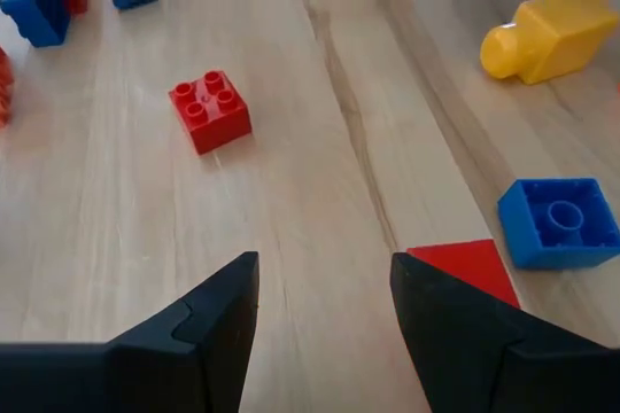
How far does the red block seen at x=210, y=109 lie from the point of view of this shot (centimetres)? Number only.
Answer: 18.4
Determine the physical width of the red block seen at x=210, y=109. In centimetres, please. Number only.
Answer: 3.1
